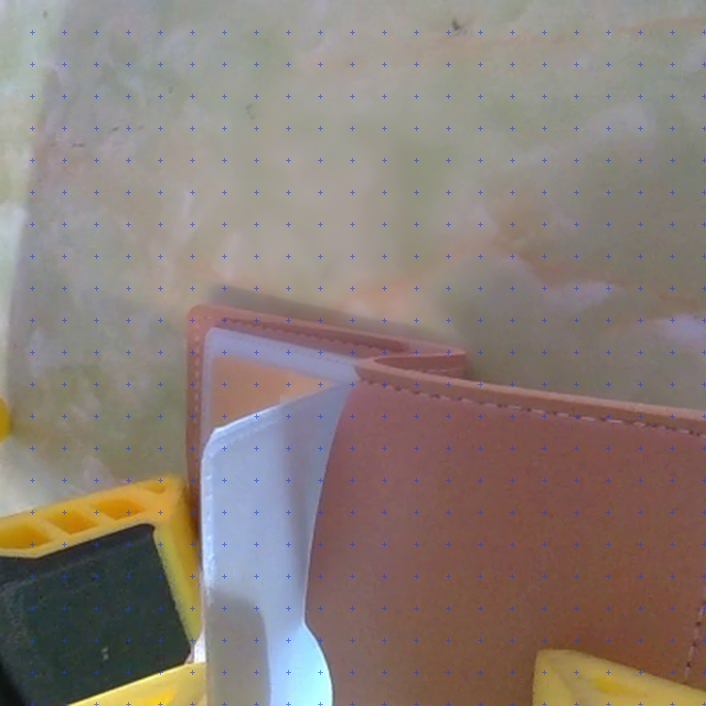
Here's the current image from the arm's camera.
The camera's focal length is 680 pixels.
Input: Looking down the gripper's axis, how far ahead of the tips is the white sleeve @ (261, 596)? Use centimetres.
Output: 1.3 cm.
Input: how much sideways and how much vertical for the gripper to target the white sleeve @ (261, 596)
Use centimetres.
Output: Left 1.8 cm; up 0.5 cm.
